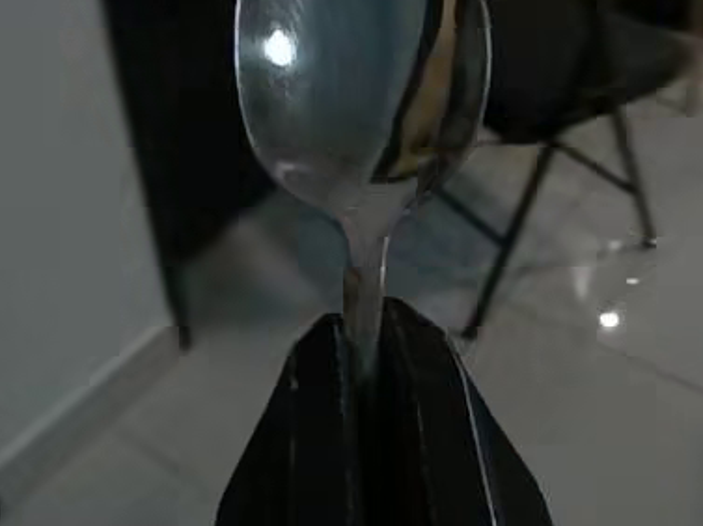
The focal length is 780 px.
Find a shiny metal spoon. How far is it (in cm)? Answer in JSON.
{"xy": [362, 23], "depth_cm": 11.4}
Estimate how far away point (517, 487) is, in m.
0.073
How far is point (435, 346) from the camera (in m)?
0.089
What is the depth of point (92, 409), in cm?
102.1
